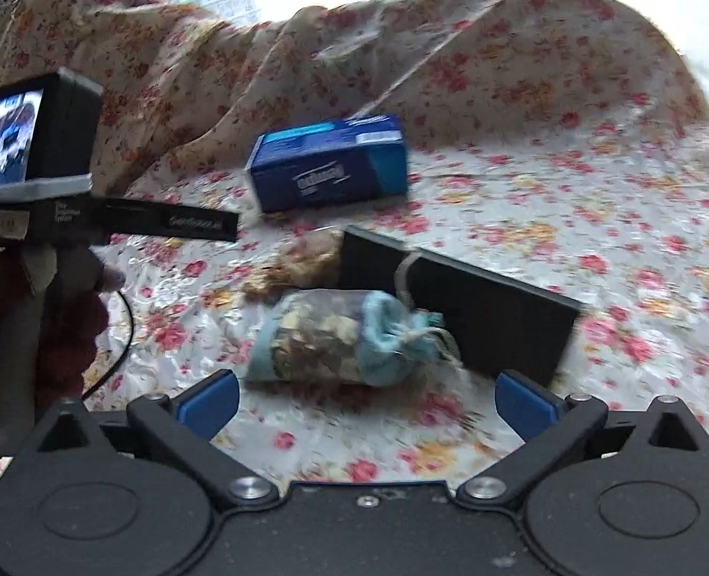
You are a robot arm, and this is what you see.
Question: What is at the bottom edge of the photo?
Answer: It is a black gripper with two blue-padded jaws.

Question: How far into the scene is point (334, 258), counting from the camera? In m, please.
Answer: 0.283

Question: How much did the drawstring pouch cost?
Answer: Can't tell from the photo.

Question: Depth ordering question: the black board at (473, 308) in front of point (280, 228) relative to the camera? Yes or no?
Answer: Yes.

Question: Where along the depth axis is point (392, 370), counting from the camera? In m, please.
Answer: 0.235

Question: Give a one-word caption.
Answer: Tabletop

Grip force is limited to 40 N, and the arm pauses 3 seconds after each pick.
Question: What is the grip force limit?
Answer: The grip force limit is 40 N.

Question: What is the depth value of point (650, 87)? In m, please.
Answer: 0.387

